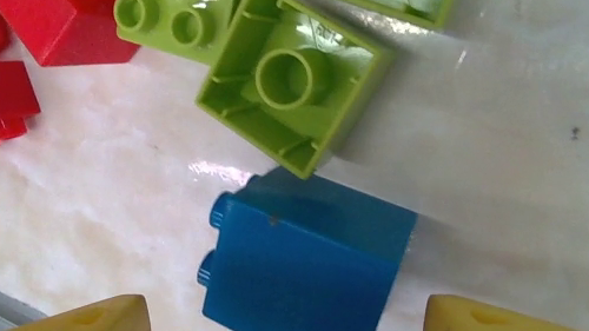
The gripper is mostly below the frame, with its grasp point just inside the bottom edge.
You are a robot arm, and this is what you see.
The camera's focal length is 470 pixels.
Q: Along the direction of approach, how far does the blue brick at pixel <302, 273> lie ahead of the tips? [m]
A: The blue brick at pixel <302, 273>: 0.006 m.
